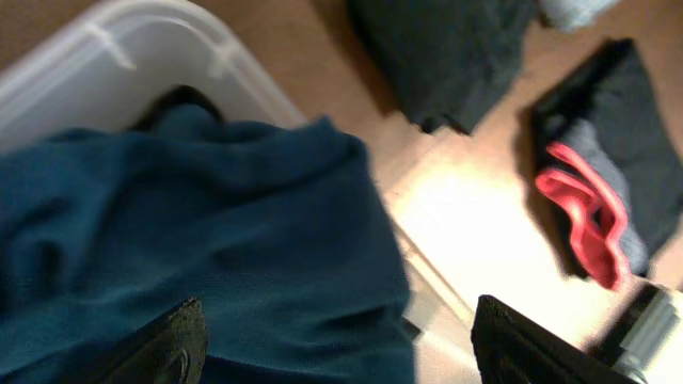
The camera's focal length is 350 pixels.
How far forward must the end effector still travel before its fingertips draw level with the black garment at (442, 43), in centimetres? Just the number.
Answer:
22.2
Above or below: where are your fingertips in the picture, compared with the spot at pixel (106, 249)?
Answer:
below
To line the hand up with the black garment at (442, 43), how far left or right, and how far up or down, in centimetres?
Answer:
right by 7.8 and up by 5.9
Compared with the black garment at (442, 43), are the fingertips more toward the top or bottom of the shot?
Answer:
bottom
